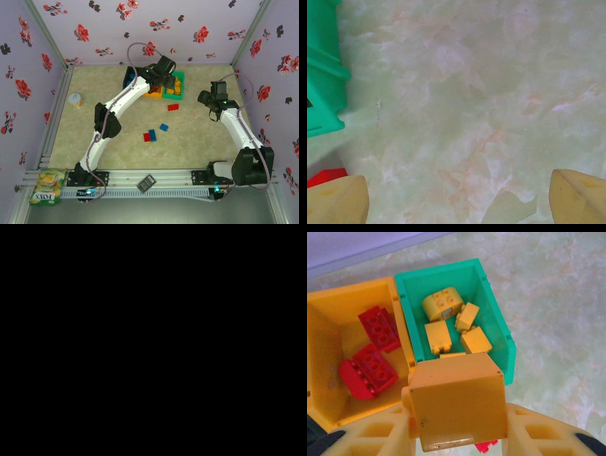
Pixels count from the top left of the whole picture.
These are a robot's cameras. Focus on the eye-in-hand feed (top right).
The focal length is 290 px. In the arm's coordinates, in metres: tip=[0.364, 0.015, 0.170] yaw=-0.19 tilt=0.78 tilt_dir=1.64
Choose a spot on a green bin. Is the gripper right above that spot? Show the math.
Green bin: at (313, 43)
Going straight down, the gripper lands at: (505, 172)
Error right in the picture ≈ -0.152 m
Error up in the picture ≈ 0.110 m
Picture right, in the arm's axes = (cos(yaw), sin(yaw)) = (cos(-0.19), sin(-0.19)) = (0.982, -0.189)
Picture up, in the arm's axes = (-sin(yaw), cos(yaw)) = (0.189, 0.982)
Move = error right * picture right + error up * picture up = -0.152 * (0.982, -0.189) + 0.110 * (0.189, 0.982) = (-0.128, 0.137) m
Target = tip + move = (0.364, 0.015) + (-0.128, 0.137) = (0.236, 0.152) m
Length of the move = sqrt((-0.128)^2 + 0.137^2) = 0.187 m
Lined up (within 0.02 m)? 0.187 >= 0.02, so no
